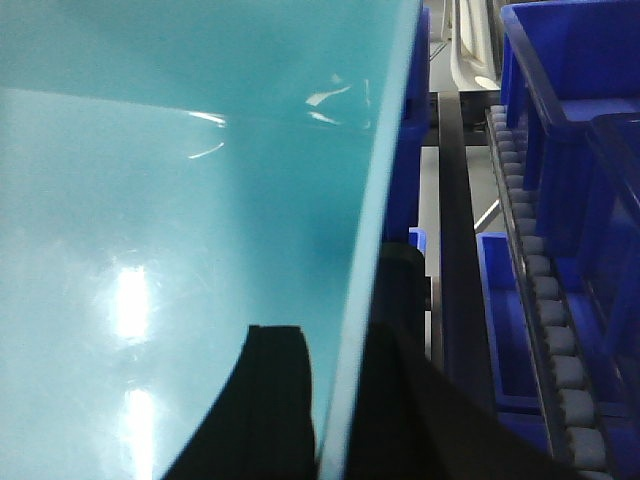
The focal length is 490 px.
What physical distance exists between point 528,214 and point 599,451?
32.1 centimetres

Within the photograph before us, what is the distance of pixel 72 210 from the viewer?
205 millimetres

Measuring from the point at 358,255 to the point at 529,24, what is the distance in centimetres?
79.4

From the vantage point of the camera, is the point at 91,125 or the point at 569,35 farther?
the point at 569,35

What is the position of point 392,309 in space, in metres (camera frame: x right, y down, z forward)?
(0.065, 0.077, 0.444)

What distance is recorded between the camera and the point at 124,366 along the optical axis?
0.605 ft

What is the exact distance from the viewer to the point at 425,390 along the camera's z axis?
82 mm

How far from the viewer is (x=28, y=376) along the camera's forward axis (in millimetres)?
189

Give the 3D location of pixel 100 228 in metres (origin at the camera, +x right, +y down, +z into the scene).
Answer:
(-0.089, 0.002, 0.202)

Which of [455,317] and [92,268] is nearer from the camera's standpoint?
[92,268]

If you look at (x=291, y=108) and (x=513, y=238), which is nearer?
(x=291, y=108)

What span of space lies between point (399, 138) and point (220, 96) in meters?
0.27

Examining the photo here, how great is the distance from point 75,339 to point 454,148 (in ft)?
2.07

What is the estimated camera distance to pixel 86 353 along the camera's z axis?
0.616 ft

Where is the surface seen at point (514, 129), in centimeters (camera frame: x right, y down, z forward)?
(29.3, -14.2, 75.1)

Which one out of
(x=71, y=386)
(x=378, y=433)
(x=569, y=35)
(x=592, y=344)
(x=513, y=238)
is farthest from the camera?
(x=569, y=35)

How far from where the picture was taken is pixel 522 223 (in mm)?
630

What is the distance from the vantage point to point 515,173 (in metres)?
0.70

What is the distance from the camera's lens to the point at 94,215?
0.668ft

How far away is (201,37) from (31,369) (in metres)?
0.15

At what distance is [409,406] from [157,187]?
0.522ft

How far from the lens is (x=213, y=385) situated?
0.600 feet

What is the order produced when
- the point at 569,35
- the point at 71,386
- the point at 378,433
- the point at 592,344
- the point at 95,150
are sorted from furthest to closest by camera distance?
the point at 569,35
the point at 592,344
the point at 95,150
the point at 71,386
the point at 378,433
